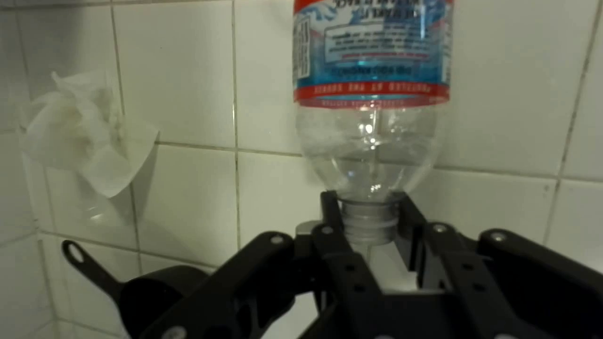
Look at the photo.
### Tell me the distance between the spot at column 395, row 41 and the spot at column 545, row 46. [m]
~0.132 metres

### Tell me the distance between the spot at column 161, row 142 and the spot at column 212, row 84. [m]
~0.071 metres

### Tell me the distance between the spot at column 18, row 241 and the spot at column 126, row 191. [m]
~0.140 metres

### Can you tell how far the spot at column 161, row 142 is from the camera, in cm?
~29.5 centimetres

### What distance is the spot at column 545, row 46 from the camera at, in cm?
~19.6 centimetres

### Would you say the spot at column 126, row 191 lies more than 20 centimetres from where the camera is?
yes

